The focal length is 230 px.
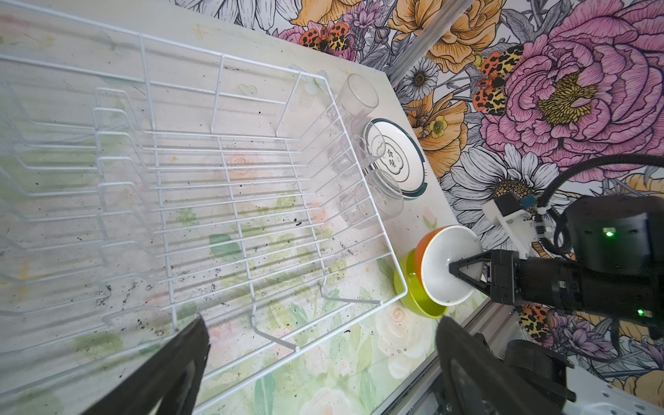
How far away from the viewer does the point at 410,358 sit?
39.7 cm

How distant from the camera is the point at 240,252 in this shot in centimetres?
32.1

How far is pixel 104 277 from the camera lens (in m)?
0.241

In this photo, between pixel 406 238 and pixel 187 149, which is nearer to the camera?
pixel 187 149

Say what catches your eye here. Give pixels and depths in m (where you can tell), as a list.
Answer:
- lime-green bowl (413, 300): 0.376 m
- dish rack (221, 57)
- worktop (395, 334): 0.401 m
- orange bowl (436, 247): 0.366 m

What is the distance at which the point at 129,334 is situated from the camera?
23.4 cm

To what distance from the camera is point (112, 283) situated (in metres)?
0.243

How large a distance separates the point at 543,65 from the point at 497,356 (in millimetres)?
633

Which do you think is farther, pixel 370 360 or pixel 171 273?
pixel 370 360

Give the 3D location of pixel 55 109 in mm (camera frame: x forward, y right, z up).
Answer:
(274, -317, 99)

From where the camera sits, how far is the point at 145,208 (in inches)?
11.16

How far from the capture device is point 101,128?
0.293 m

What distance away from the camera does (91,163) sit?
273mm

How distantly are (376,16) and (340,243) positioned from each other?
0.583 m

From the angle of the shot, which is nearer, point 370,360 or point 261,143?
point 370,360

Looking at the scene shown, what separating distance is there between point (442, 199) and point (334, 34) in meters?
0.521

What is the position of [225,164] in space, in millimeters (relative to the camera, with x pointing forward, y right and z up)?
(356, -149, 50)

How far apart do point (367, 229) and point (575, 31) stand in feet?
1.972
